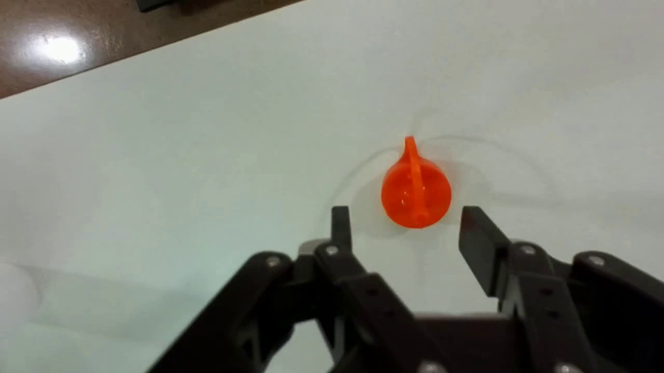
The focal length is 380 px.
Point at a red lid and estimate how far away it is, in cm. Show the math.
Pixel: (416, 190)
Edge pixels: (392, 166), (438, 220)
Apparent size = sqrt((438 - 392)^2 + (220 - 166)^2) = 71 px
True size ≈ 4.2 cm
Distance = focal length * true size / apparent size = 380 * 4.2 / 71 = 22.5 cm
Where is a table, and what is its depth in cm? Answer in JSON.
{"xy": [207, 134], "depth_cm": 24.4}
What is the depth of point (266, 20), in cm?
22.0
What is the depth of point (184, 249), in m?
0.27
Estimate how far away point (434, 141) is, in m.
0.23
